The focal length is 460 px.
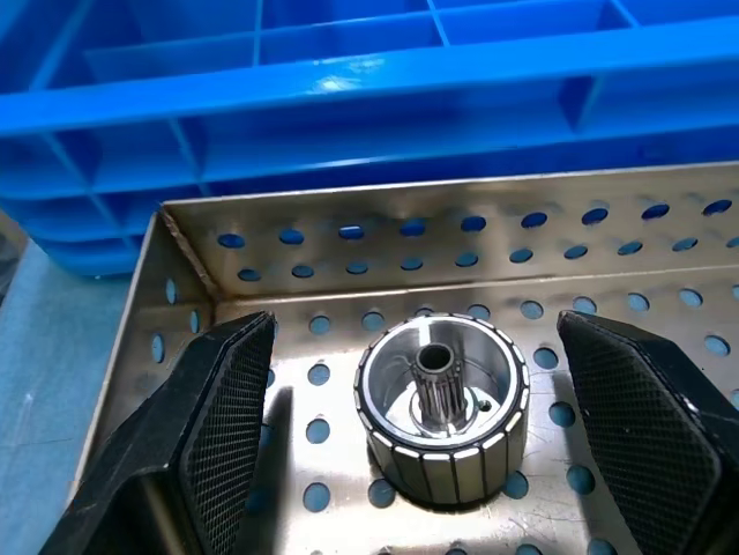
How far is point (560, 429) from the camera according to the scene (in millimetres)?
107

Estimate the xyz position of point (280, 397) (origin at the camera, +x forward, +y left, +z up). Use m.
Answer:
(0.117, 0.021, -0.030)

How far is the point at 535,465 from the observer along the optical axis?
0.339ft

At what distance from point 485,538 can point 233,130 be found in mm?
105

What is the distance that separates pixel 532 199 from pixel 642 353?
0.044 meters

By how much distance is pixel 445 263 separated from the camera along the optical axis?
4.84 inches

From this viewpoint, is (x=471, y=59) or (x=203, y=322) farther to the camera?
(x=203, y=322)

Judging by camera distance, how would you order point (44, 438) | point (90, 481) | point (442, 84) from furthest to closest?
point (44, 438)
point (442, 84)
point (90, 481)

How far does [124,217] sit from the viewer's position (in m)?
0.117

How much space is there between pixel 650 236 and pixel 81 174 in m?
0.139

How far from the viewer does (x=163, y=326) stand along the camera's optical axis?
0.102 meters

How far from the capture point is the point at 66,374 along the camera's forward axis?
128 millimetres

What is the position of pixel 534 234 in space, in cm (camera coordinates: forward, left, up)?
(11.5, -4.3, 1.1)

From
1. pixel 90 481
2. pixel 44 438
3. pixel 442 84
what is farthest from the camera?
pixel 44 438

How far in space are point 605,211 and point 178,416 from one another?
4.08 inches

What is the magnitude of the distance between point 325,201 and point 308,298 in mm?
38

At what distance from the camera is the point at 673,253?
12.4 centimetres

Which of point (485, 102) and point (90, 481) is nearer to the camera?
point (90, 481)

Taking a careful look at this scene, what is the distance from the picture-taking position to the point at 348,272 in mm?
125

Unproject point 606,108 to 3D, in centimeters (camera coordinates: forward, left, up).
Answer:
(10.5, -5.6, 3.9)

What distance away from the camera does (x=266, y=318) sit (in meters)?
0.096

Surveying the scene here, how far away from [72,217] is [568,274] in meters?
0.134
